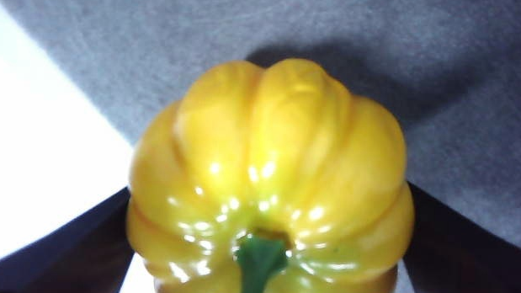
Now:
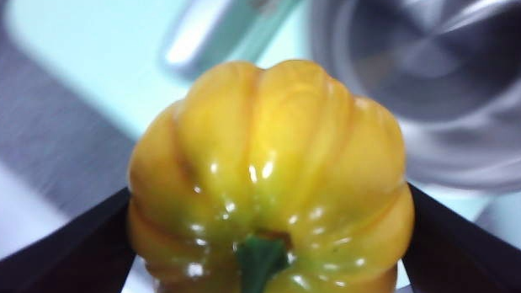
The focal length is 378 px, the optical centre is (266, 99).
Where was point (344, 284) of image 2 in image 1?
moved
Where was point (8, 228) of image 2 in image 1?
out of view
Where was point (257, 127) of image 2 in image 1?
moved
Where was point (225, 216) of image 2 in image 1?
moved
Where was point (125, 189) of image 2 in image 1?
on the gripper
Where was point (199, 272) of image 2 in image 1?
moved
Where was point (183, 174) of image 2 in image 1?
moved
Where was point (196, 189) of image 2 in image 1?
moved
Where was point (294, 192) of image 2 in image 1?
moved
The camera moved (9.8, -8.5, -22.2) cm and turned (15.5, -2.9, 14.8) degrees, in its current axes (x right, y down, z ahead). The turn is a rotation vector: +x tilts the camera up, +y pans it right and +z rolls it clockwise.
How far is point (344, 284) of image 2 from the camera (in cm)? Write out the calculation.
Match in image 1: it moved, so can't triangulate
Estimated depth ≈ 8.0 cm
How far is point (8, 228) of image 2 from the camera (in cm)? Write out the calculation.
Match in image 1: out of view, so can't triangulate
Estimated depth ≈ 37.9 cm
